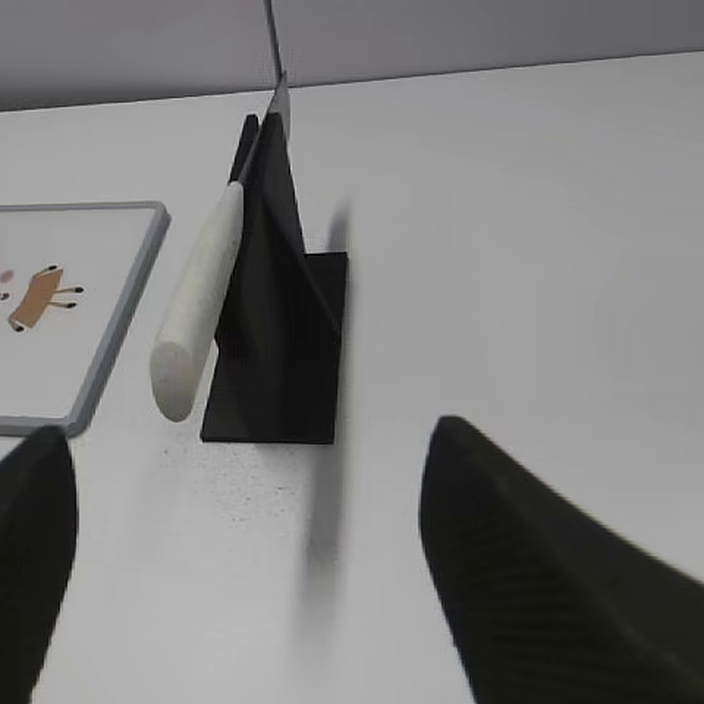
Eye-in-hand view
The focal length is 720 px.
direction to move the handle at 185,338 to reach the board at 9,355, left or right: left
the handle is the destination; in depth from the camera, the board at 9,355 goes closer
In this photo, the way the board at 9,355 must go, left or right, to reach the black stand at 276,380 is right.
